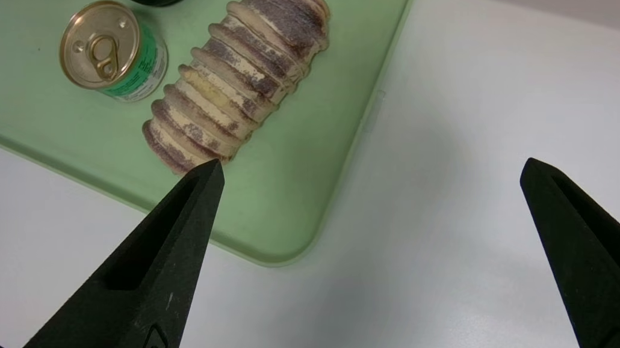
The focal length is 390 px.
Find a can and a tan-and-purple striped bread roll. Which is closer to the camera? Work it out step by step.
Can: at (113, 54), depth ≈ 27.4 cm
Tan-and-purple striped bread roll: at (247, 69), depth ≈ 24.8 cm
Depths: 24.8 < 27.4
Closer to the camera: tan-and-purple striped bread roll
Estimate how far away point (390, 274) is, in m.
0.25
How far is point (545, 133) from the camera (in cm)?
24.8
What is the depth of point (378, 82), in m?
0.27
